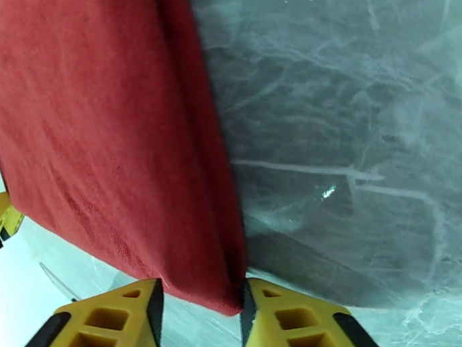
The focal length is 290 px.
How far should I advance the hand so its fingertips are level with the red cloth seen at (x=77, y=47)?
0.030 m

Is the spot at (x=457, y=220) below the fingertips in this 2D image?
No

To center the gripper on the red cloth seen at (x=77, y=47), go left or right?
Left

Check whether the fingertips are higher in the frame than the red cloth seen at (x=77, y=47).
No

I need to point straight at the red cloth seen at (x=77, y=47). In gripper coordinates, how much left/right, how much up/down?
0.042 m to the left, 0.076 m up

